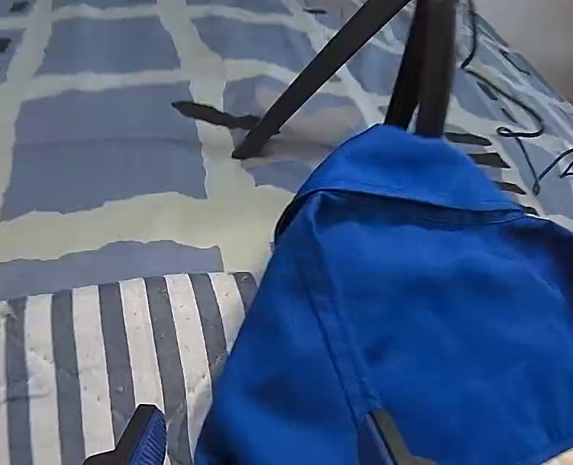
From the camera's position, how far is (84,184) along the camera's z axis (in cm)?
23.7

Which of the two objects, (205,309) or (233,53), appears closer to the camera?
(205,309)

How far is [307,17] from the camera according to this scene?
51.5cm

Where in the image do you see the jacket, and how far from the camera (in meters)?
(432, 354), 0.192 meters

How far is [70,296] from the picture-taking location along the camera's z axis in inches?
6.63

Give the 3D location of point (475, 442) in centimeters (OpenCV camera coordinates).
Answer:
(9.1, 9.5, 17.9)

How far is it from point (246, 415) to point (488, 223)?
0.17 metres

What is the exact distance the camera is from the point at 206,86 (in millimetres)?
338

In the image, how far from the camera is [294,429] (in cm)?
15.1

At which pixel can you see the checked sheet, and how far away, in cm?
(83, 136), 26.2 cm

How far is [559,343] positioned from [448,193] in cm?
11.0

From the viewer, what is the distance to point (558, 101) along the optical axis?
713 millimetres

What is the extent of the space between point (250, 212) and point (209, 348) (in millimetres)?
102

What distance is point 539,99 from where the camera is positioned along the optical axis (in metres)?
0.66

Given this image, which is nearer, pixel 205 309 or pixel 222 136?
pixel 205 309

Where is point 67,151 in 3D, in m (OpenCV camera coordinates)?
(-0.133, -0.054, 0.250)

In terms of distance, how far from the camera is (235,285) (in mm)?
204

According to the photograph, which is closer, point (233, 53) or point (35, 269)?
point (35, 269)

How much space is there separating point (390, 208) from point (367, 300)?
1.93 inches
